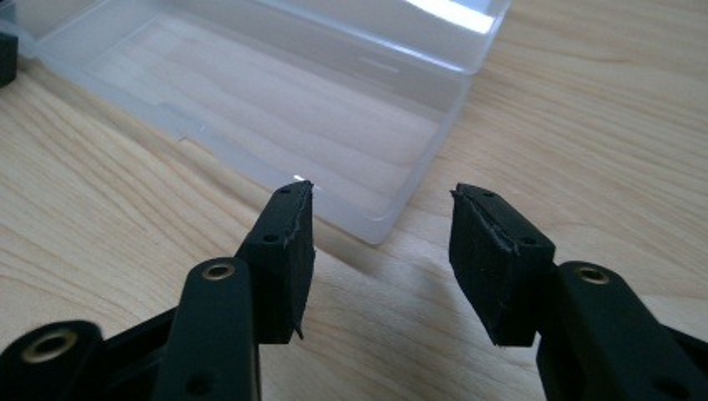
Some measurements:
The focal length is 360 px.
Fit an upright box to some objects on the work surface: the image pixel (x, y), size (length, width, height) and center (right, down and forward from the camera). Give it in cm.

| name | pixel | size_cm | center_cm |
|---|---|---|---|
| black plastic part | [500, 261] | [4.5, 1.3, 4.0] | [3.7, 1.6, 10.0] |

